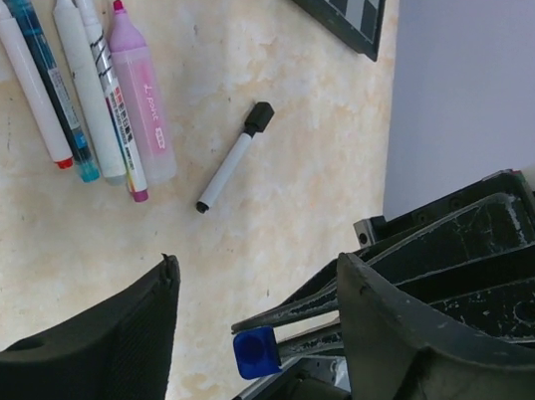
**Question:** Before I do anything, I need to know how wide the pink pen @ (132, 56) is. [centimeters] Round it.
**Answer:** The true width of the pink pen @ (132, 56) is 2 centimeters.

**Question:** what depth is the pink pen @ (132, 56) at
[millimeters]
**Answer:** The pink pen @ (132, 56) is at a depth of 232 millimeters.

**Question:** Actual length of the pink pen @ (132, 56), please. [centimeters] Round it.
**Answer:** The span of the pink pen @ (132, 56) along its longest direction is 10 centimeters.

